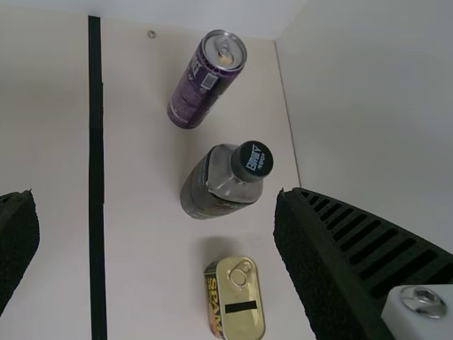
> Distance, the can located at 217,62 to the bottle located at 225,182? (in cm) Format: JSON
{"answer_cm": 13.3}
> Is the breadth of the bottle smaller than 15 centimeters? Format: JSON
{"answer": true}
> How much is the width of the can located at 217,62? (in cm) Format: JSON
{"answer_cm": 5.2}
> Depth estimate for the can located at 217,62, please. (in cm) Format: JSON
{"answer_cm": 38.4}
